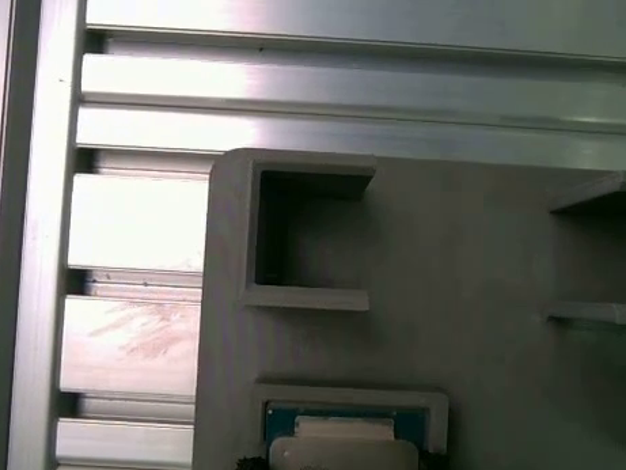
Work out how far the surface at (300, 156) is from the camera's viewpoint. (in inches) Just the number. 5.3
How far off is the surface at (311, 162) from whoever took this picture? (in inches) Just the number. 5.2
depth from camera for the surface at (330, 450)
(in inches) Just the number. 5.7
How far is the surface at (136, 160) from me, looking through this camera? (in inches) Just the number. 7.0
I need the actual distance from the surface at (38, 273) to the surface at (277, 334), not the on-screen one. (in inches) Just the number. 3.2
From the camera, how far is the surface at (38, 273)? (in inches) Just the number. 6.8
